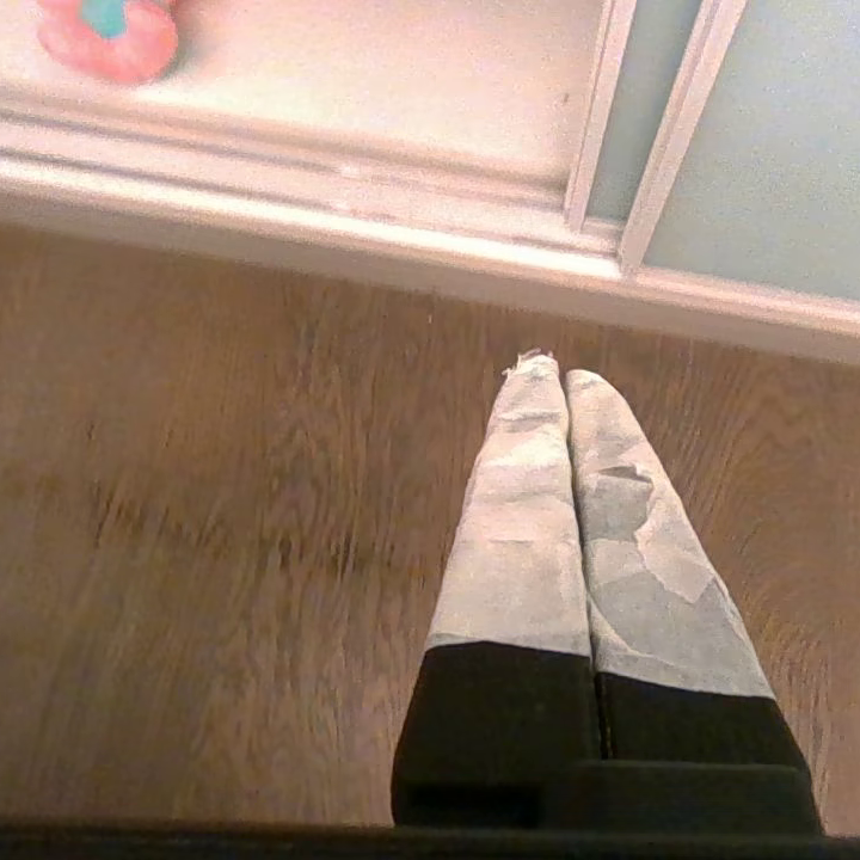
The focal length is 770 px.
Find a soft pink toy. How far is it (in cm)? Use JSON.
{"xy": [109, 37], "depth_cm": 65.6}
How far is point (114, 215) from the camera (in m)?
0.716
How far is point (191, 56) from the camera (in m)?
0.721
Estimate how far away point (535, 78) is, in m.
0.728
